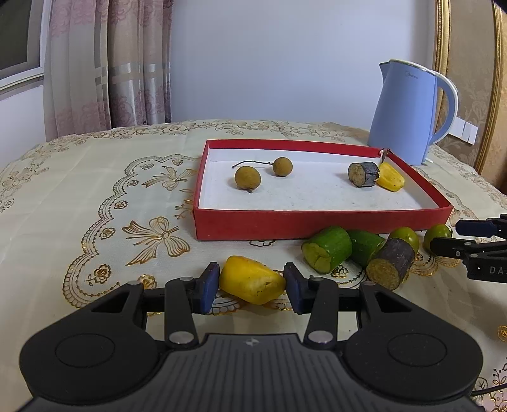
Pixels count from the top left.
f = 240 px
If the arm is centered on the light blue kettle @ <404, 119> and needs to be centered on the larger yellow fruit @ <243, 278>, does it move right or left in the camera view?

left

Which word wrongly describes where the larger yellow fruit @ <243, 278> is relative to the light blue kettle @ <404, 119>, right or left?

right

